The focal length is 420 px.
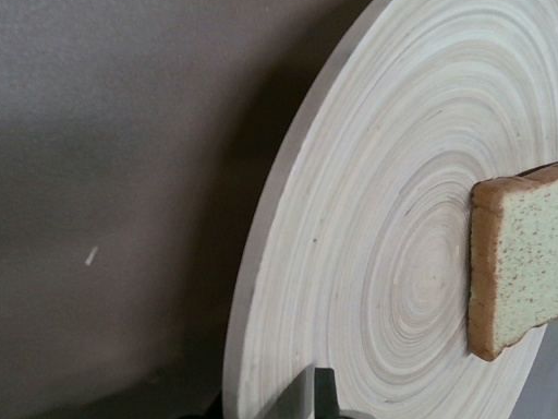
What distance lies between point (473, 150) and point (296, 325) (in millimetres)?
143

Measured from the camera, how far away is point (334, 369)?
0.17 m

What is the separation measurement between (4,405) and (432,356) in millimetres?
207

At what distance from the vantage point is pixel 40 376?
0.12 m

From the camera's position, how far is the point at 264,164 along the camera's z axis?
15.3 cm

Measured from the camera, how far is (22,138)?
105 mm

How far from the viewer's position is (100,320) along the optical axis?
12.4cm

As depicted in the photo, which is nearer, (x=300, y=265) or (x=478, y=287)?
(x=300, y=265)

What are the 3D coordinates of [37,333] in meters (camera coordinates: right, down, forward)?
(-0.064, 0.033, 0.114)

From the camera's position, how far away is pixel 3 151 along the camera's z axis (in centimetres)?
10.3

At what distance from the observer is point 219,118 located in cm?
13.8

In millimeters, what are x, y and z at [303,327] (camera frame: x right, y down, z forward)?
(8, 39, 138)

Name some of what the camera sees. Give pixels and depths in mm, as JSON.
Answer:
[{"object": "bread", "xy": [552, 250], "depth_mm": 253}, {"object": "plate", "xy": [393, 184], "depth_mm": 171}]

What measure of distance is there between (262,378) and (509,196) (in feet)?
0.58

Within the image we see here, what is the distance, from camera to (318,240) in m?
0.13

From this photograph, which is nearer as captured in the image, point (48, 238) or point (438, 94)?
point (48, 238)

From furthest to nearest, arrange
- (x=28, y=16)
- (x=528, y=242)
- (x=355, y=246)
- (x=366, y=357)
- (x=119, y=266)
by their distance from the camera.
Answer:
1. (x=528, y=242)
2. (x=366, y=357)
3. (x=355, y=246)
4. (x=119, y=266)
5. (x=28, y=16)

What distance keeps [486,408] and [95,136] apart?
29.0 centimetres
